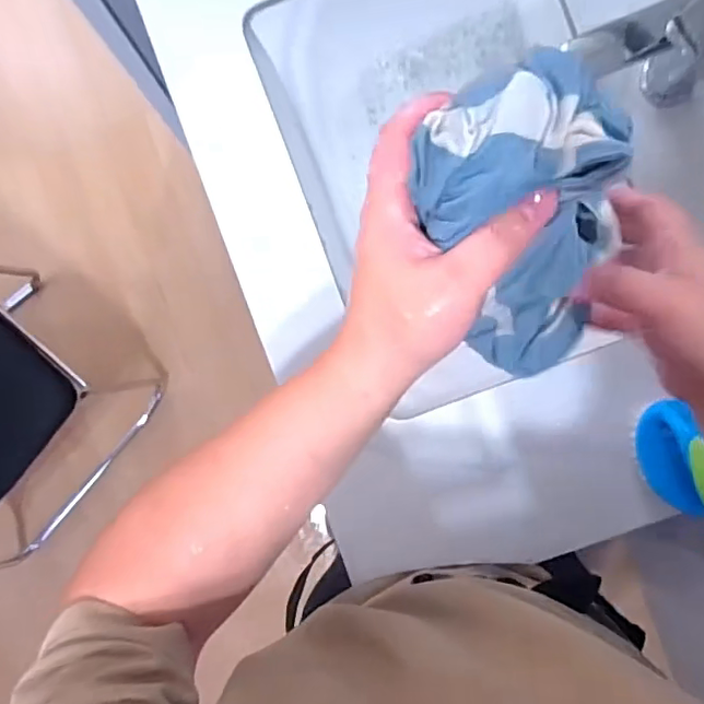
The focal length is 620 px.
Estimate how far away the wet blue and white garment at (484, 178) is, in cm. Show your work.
Edges: (534, 49), (532, 377)
Real span ≈ 16.0 cm
Span in the image = √((534 - 532)² + (377 - 49)²) = 328 px
Depth = focal length · real span / span in the image = 620 · 16.0 / 328 = 30.2 cm
